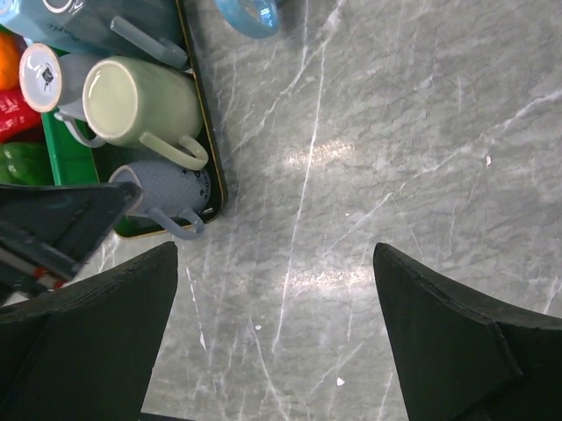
**Align with the pale green mug seen at [139, 103]: left or right?**
Left.

**Which way should I jog the tool to line it up with the grey mug seen at [176, 192], left or right?**
Left.

**Along the gripper's forward direction, how far do the fingertips have left to the pale green mug seen at [139, 103]? No need to be exact.**
Around 19 cm.

